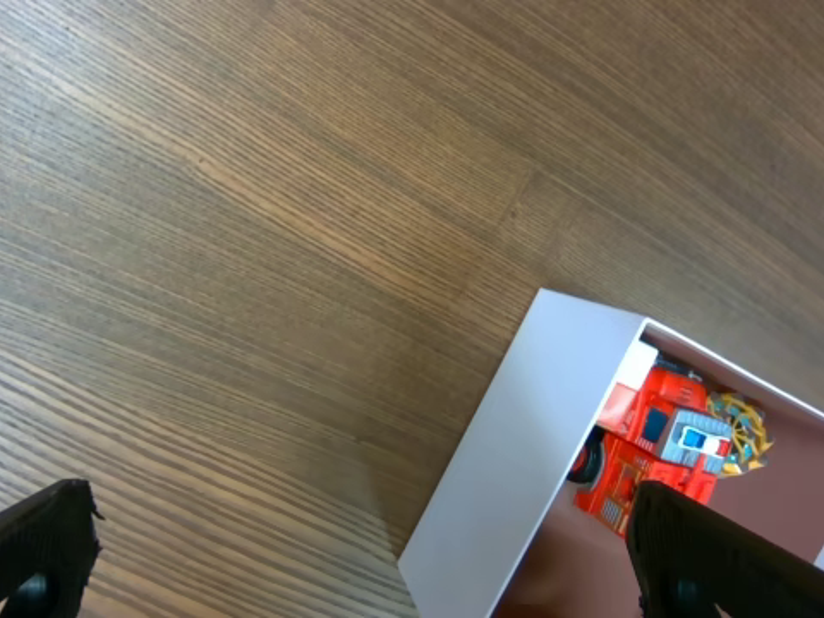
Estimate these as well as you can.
| gap fingertips the red toy vehicle (cm) | 25 |
